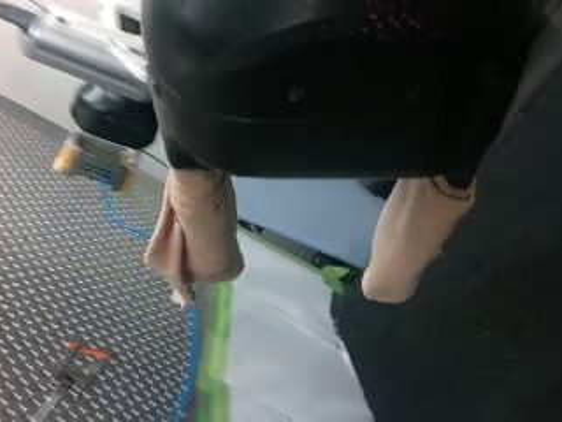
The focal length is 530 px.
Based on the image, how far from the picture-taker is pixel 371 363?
997 millimetres

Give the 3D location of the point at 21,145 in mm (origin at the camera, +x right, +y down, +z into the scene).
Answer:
(-418, -106, 867)

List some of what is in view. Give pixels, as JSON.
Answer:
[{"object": "blue cable", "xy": [194, 350]}]

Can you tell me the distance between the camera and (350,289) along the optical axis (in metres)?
1.21

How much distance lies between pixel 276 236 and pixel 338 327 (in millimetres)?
247

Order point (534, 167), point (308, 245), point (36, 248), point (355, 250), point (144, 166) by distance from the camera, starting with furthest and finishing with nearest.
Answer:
point (355, 250), point (308, 245), point (144, 166), point (534, 167), point (36, 248)

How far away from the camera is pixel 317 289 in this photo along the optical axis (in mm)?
1133

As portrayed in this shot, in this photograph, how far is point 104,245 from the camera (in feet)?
2.63

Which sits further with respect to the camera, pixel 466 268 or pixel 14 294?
pixel 466 268

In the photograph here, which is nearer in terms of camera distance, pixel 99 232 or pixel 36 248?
pixel 36 248

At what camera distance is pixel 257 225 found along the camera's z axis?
113.4 centimetres

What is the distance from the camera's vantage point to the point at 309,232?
121.0 centimetres

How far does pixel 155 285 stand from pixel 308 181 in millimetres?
679

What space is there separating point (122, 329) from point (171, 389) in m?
0.10

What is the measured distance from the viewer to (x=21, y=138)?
0.88m

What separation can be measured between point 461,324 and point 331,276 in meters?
0.38

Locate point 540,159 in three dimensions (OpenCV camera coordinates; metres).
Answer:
(0.435, -0.087, 0.906)

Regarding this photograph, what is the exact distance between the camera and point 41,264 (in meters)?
0.69
